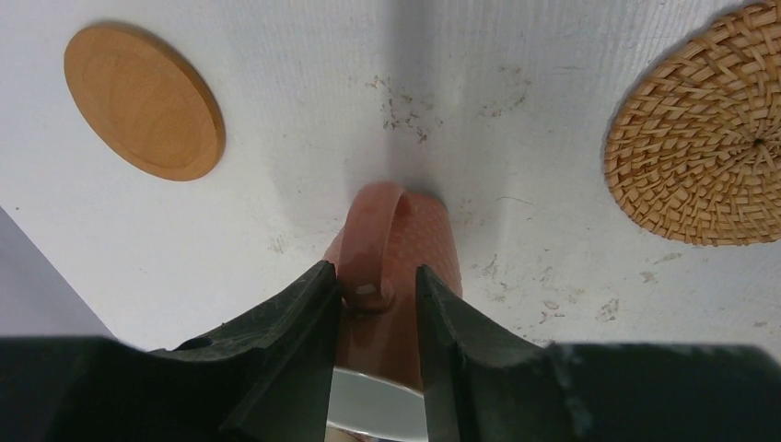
The lateral offset of the orange coaster at column 139, row 91 from the gripper fingertips is 12.9 centimeters to the left.
Measured along the approach axis, the fingertips are short of the orange coaster at column 139, row 91 by 10.5 centimeters.
